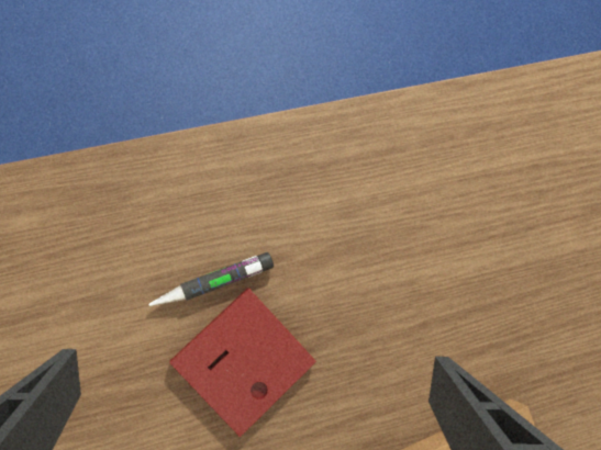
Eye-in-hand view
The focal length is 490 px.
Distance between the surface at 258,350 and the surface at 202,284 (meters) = 0.077
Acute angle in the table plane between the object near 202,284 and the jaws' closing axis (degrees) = 21
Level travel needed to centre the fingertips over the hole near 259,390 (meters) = 0.093
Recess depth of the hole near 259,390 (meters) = 0.006
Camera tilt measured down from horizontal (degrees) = 76
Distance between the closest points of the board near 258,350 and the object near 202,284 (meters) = 0.009
